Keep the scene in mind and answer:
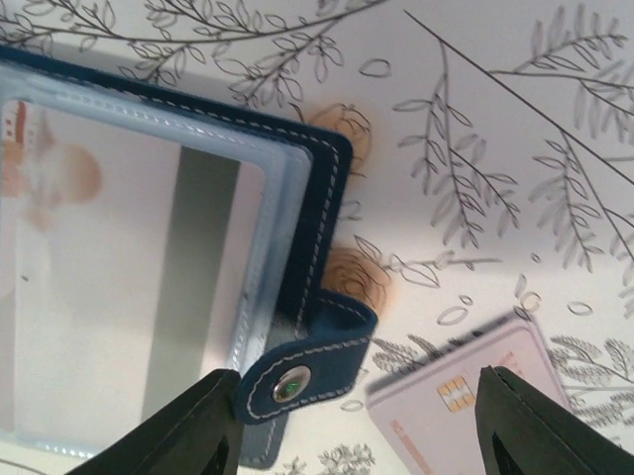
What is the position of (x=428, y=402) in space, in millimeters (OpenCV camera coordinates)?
(34, 51, 127)

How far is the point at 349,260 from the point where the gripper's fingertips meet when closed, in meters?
0.035

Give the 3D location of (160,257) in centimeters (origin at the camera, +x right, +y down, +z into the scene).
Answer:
(-4.0, 0.5, 11.4)

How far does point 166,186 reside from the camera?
0.350 ft

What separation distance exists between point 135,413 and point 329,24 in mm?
122

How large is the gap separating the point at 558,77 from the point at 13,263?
5.74 inches

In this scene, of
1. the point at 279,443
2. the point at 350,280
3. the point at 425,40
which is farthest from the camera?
the point at 279,443

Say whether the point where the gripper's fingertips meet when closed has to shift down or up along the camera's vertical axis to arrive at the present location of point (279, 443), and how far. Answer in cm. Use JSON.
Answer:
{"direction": "down", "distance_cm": 3.1}

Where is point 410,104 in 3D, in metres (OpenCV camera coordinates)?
(0.023, -0.032, 0.100)

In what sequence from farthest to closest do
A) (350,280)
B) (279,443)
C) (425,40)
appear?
(279,443), (350,280), (425,40)

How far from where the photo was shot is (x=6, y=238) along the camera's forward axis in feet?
0.377

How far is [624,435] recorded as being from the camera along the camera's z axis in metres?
0.138

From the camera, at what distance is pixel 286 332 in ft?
0.393

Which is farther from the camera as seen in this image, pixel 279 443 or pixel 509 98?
pixel 279 443

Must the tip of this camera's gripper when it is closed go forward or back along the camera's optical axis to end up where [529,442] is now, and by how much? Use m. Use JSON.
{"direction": "back", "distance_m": 0.028}

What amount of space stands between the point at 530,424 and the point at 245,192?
7.8cm

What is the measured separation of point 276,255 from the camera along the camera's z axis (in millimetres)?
113

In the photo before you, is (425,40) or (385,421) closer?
(425,40)

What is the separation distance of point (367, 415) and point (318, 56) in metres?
0.105

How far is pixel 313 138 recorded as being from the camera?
0.332 ft

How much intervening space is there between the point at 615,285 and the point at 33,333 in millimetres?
167

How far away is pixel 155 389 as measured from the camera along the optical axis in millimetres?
129

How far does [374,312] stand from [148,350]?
0.065 metres

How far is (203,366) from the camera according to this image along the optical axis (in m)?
0.126

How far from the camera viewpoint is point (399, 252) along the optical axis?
114mm

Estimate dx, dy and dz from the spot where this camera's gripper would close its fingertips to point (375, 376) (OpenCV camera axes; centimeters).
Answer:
(0.7, 0.8, 3.3)

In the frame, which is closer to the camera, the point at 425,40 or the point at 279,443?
the point at 425,40
